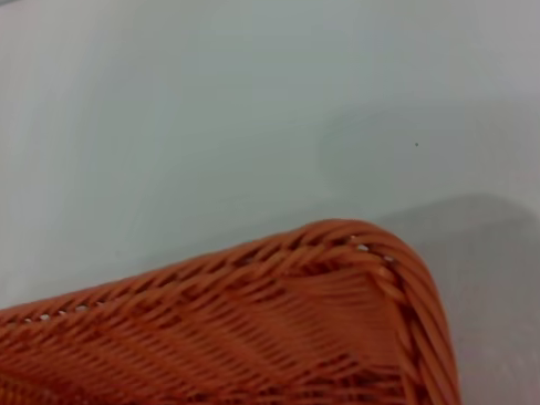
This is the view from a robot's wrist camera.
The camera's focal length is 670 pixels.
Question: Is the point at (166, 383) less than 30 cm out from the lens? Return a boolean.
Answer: False

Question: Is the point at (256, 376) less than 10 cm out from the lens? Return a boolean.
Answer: False

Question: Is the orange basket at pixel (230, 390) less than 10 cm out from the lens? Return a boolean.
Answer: False

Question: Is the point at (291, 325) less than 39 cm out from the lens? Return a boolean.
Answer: True

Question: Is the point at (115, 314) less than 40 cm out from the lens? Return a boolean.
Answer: True

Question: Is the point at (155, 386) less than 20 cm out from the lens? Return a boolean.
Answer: False

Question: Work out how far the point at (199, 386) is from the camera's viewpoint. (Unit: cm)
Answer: 35.7 cm.

